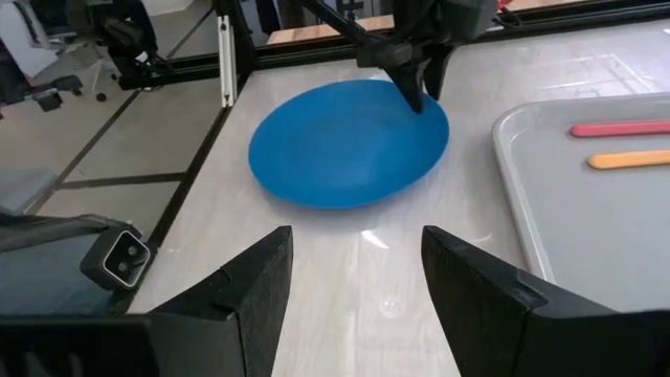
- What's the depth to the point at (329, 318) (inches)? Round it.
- The distance from the camera to the point at (329, 318) comes out to 11 inches.
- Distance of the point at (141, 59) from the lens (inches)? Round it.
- The range from the camera to the point at (141, 59) is 26 inches.
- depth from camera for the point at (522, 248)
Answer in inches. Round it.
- The distance from the camera to the point at (522, 248) is 12 inches.
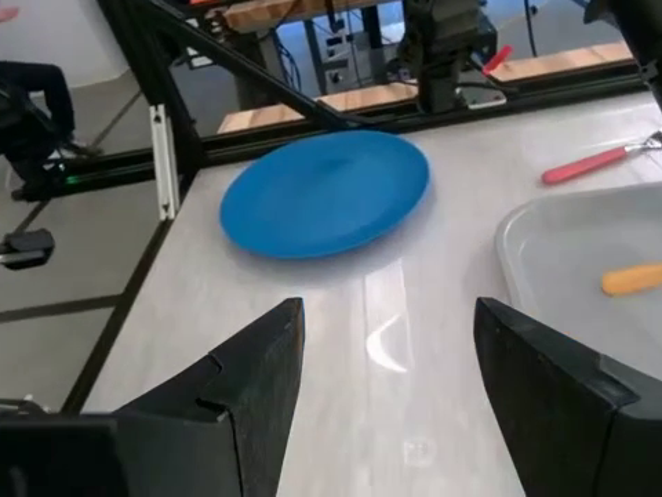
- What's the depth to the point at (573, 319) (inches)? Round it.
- The distance from the camera to the point at (573, 319) comes out to 13 inches.
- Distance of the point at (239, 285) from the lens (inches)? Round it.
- The range from the camera to the point at (239, 285) is 18 inches.
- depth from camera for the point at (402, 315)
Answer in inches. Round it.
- The distance from the camera to the point at (402, 315) is 15 inches.
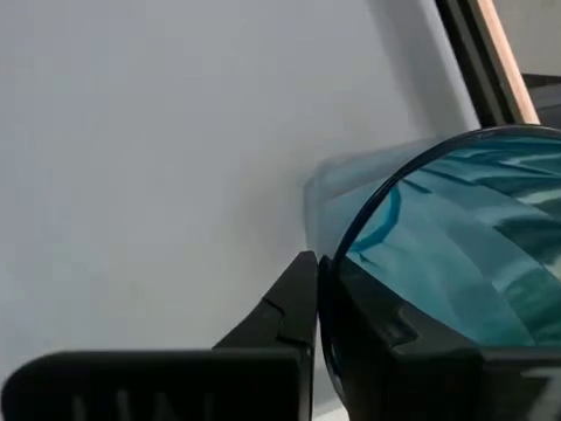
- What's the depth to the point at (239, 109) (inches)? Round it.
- The distance from the camera to the point at (239, 109) comes out to 9 inches.
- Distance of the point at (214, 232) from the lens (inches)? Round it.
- The range from the camera to the point at (214, 232) is 9 inches.
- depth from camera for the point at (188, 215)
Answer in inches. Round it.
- The distance from the camera to the point at (188, 215) is 9 inches.
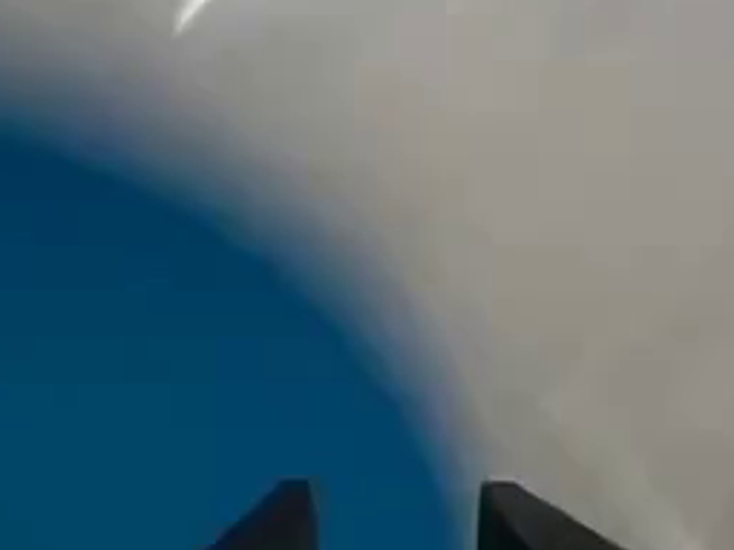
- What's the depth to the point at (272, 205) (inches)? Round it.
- The distance from the camera to the point at (272, 205) comes out to 9 inches.
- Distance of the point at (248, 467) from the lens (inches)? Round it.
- The range from the camera to the point at (248, 467) is 9 inches.
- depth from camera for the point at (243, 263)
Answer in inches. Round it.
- The distance from the camera to the point at (243, 263) is 9 inches.
